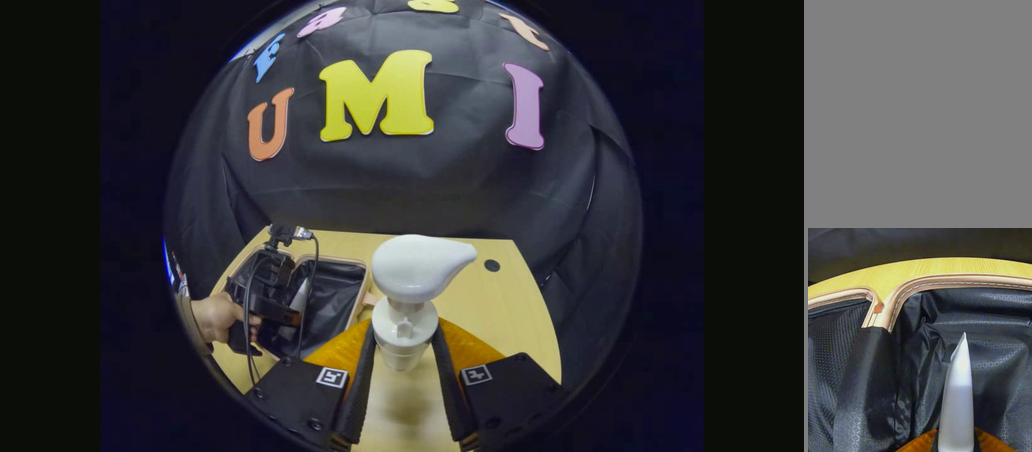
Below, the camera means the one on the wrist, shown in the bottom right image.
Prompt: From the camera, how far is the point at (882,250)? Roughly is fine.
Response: 33 cm.

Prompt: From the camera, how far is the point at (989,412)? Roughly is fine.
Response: 13 cm.

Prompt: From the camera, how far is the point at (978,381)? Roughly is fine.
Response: 15 cm.

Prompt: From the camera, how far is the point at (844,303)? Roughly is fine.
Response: 19 cm.

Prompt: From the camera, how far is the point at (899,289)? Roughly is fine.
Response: 16 cm.

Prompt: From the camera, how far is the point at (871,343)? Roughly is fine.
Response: 13 cm.

